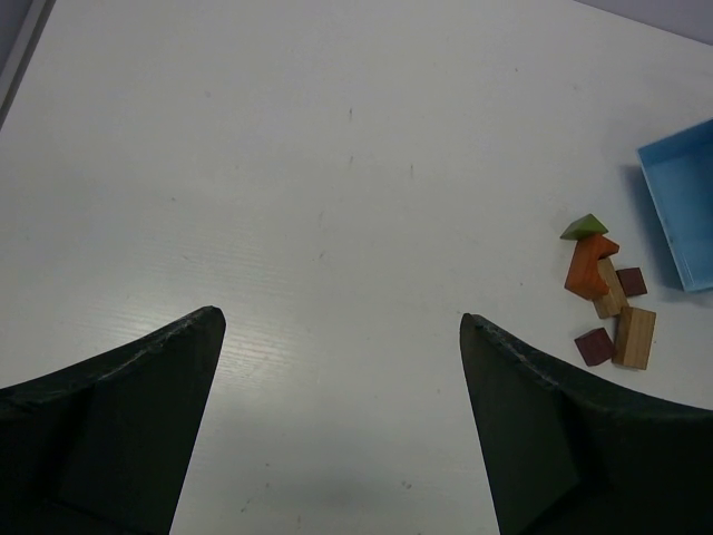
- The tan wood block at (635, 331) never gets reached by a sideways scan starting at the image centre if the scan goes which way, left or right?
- Left.
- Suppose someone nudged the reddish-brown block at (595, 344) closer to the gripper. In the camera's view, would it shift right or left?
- Left.
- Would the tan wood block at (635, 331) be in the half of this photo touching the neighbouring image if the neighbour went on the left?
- No.
